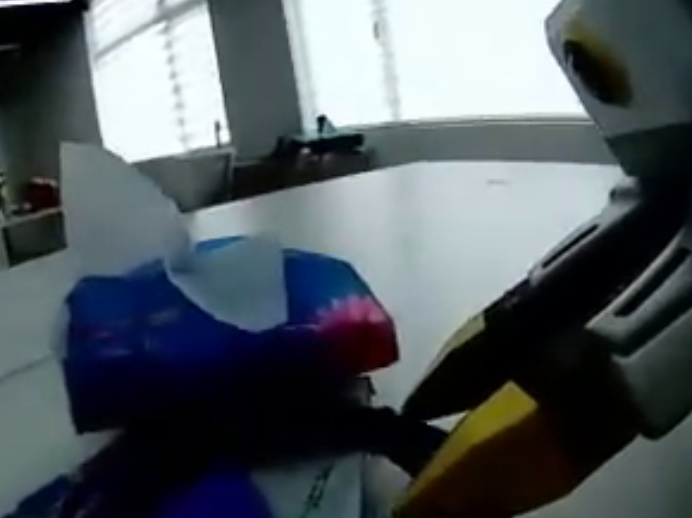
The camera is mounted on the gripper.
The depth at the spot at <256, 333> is 7 inches.
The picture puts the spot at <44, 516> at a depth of 6 inches.
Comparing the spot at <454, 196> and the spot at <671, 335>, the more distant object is the spot at <454, 196>.
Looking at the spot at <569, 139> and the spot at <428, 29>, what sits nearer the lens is the spot at <569, 139>.
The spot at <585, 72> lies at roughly 5 inches from the camera.
